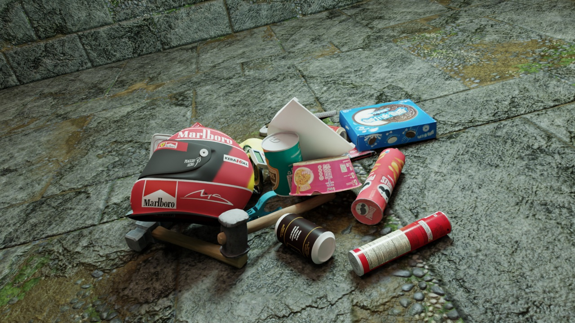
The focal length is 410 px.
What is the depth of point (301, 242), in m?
0.849
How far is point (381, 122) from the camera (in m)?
1.221
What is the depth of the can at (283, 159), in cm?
109.0
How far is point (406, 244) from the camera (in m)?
0.805
